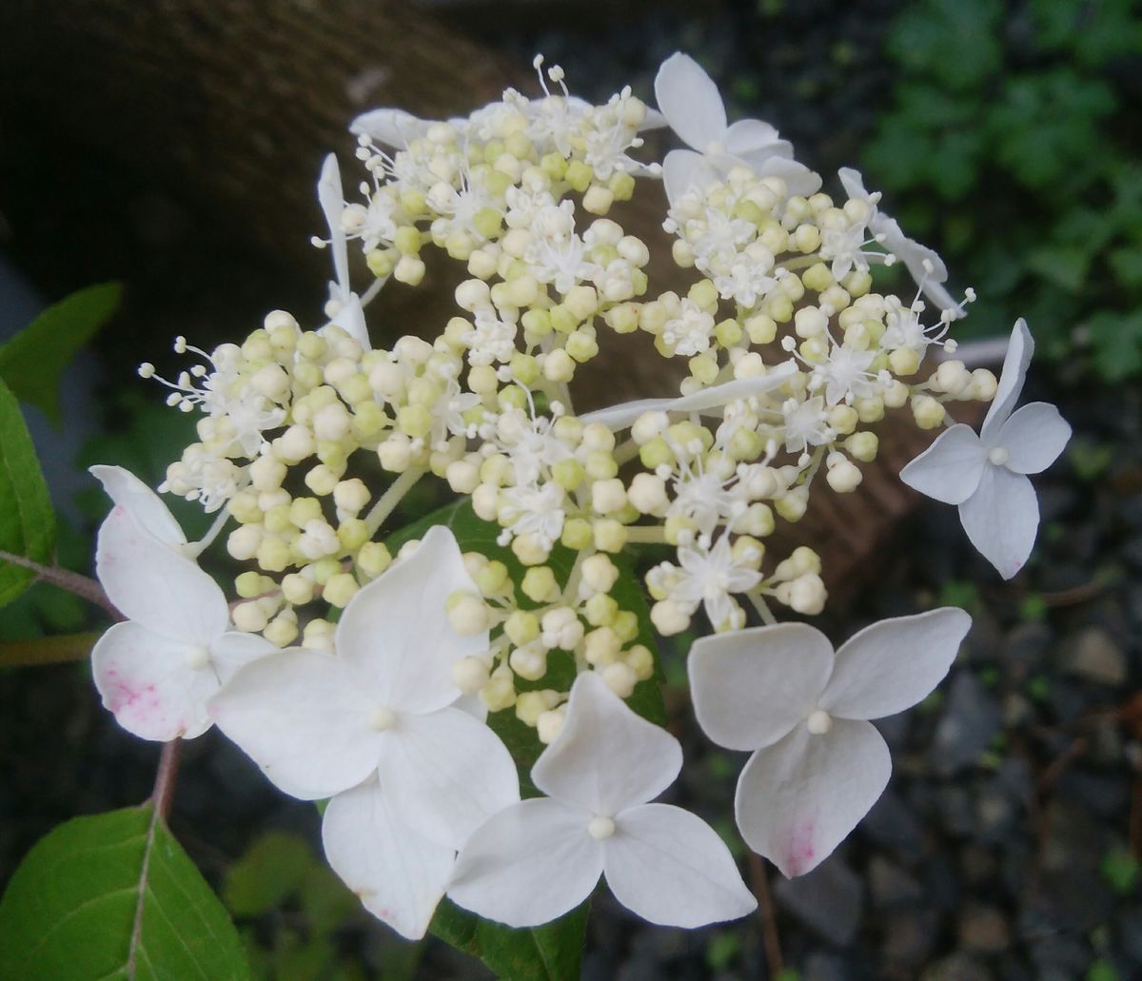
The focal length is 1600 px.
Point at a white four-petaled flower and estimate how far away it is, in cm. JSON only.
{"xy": [382, 735], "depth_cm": 19.1}
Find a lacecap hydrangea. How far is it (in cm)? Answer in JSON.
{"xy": [559, 506], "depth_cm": 18.6}
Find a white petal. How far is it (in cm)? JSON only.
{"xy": [693, 400], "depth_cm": 18.8}
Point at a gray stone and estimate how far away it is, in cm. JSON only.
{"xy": [964, 725], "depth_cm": 40.9}
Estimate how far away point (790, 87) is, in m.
0.522
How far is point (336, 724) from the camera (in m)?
0.190
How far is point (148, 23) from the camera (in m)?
0.350
